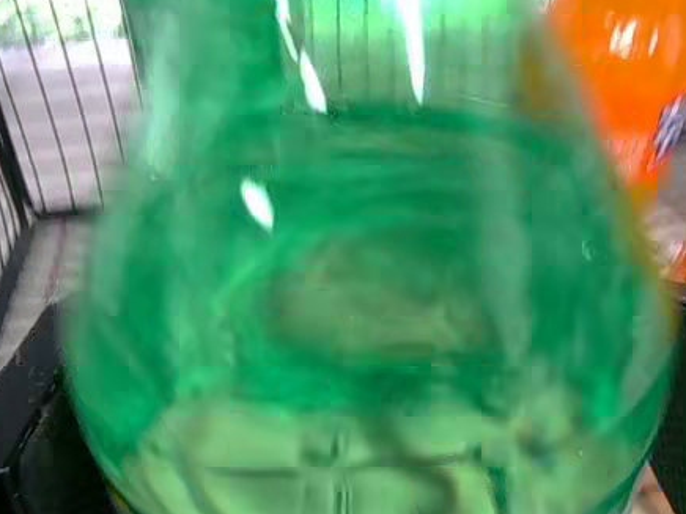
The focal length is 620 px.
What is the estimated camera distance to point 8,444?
0.059m

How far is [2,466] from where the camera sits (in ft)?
0.187

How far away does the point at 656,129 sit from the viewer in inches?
8.17

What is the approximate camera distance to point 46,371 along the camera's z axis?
6.7cm

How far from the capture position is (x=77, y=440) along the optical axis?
6.9 cm

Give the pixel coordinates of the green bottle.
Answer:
(372, 334)
